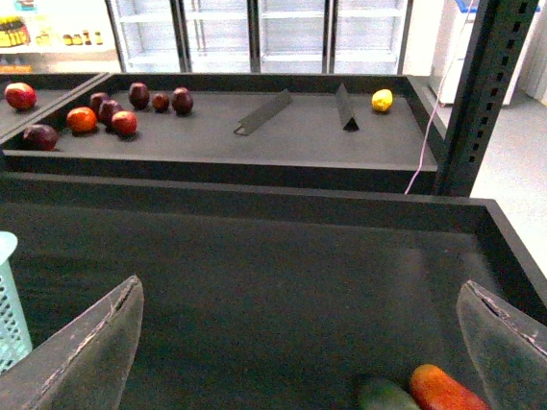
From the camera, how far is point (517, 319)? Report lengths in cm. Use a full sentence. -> Point (517, 319) appears at a camera distance of 8.2 cm.
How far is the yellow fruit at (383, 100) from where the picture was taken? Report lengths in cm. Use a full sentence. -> The yellow fruit at (383, 100) lies at roughly 129.3 cm from the camera.
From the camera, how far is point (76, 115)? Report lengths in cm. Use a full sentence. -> The range from the camera to point (76, 115) is 120.1 cm.
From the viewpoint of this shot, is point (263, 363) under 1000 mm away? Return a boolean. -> true
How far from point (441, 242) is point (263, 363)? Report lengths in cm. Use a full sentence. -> The distance from point (263, 363) to point (441, 242) is 43.1 cm.
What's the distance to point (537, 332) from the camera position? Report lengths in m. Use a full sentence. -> Relative to the camera, point (537, 332) sits at a depth of 0.078 m.
